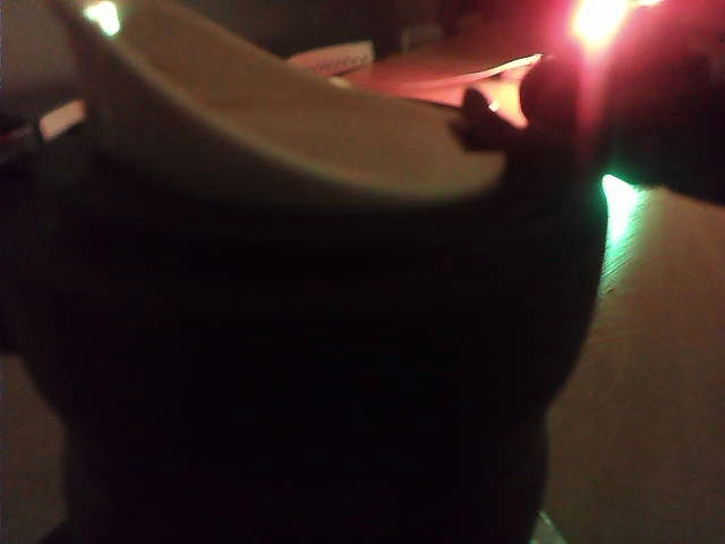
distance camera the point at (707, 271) It's about 48.6 cm away.
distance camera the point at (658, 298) It's about 44.0 cm away.
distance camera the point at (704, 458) It's about 28.5 cm away.
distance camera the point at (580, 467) It's about 28.0 cm away.
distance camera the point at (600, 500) It's about 26.1 cm away.
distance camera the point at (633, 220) It's about 58.7 cm away.
